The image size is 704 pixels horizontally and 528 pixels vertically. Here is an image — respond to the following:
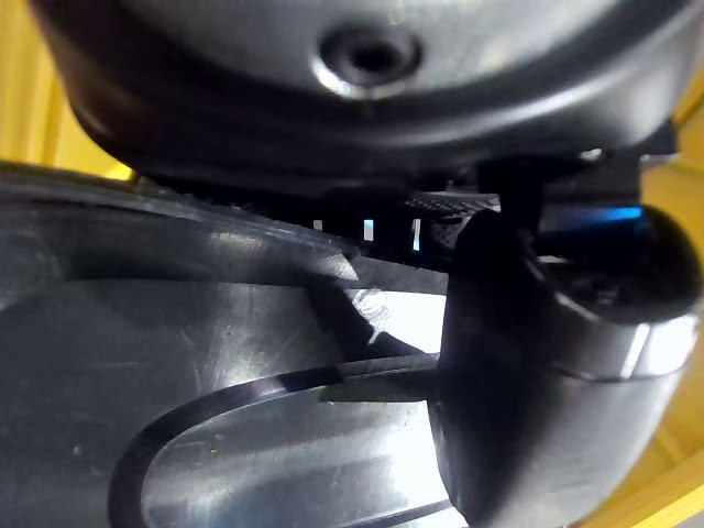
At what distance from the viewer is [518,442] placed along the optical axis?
62 mm

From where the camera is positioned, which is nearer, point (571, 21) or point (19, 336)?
point (571, 21)

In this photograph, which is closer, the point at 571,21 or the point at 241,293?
the point at 571,21

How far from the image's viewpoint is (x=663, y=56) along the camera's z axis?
4.2 cm

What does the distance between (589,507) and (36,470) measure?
0.483 feet

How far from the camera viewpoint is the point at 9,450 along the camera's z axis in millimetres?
87

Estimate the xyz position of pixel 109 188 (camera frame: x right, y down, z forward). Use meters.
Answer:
(-0.047, -0.017, 0.061)

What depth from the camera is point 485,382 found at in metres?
0.067

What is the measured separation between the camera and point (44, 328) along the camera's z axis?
0.078m

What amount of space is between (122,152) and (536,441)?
9.1cm

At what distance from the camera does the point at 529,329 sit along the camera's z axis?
2.12 inches

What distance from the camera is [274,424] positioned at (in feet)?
0.402

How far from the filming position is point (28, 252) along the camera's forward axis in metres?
0.068

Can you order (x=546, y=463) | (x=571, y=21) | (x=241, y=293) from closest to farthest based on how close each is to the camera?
(x=571, y=21)
(x=546, y=463)
(x=241, y=293)

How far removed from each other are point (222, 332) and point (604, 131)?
9.5 centimetres

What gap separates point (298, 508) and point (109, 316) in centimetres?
12.0

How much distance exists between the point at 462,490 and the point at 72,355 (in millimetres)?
104

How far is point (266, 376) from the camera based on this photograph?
0.101 metres

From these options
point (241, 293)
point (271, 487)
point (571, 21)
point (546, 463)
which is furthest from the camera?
point (271, 487)

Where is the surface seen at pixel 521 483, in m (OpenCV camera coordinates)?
(0.031, 0.040, 0.066)

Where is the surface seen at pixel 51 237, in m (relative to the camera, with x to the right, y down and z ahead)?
(-0.064, -0.009, 0.067)

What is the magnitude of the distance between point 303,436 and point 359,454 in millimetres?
31

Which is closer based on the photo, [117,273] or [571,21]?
[571,21]
